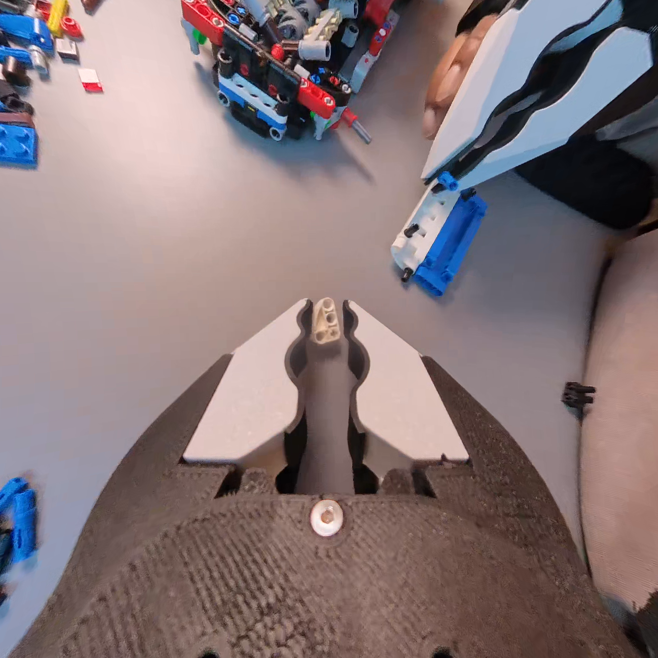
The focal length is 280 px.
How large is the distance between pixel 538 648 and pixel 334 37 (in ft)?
0.869

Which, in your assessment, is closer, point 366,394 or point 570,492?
point 366,394

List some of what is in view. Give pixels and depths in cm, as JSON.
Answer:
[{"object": "part-built car", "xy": [284, 67], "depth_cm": 13.8}, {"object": "small tan lego connector", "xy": [326, 322], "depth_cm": 14.8}]

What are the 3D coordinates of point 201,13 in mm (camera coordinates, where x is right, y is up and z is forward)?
(-65, 161, 140)

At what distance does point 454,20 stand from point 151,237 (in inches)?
12.52

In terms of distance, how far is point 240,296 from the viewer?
0.147 meters

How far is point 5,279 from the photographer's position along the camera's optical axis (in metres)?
0.117

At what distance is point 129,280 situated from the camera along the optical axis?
13.2cm

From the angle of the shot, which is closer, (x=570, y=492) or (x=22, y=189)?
(x=22, y=189)

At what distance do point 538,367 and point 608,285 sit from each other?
0.104 metres

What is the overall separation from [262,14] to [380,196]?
0.109m

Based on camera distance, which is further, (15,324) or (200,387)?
(15,324)

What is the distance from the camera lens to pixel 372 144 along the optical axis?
192 millimetres

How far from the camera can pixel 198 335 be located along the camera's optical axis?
0.452 ft

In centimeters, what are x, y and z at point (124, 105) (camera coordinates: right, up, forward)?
(-10.7, 11.7, 14.4)

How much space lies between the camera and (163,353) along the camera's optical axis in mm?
132

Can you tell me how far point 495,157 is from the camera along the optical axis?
0.132 meters

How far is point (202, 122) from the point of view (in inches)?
6.16
